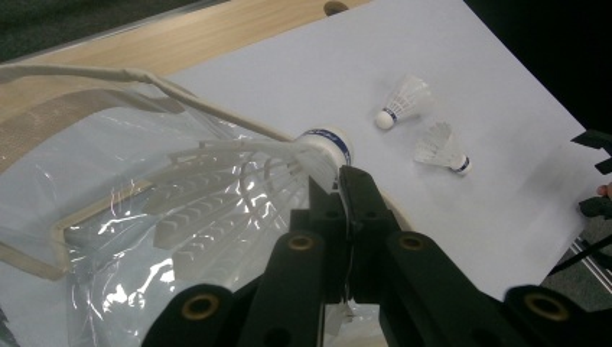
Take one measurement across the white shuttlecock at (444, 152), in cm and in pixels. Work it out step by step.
Real span ~ 4.9 cm
Edge pixels: (441, 165), (451, 130)
Span in the image = sqrt((451 - 441)**2 + (165 - 130)**2) = 36 px
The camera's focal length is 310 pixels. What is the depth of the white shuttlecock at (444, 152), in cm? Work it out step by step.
Depth = focal length * real span / span in the image = 310 * 4.9 / 36 = 42.2 cm
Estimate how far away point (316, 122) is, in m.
0.423
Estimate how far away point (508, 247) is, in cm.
43.0
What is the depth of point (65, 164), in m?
0.326
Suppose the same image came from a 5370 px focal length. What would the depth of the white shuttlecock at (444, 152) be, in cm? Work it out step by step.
Depth = focal length * real span / span in the image = 5370 * 4.9 / 36 = 730.9 cm
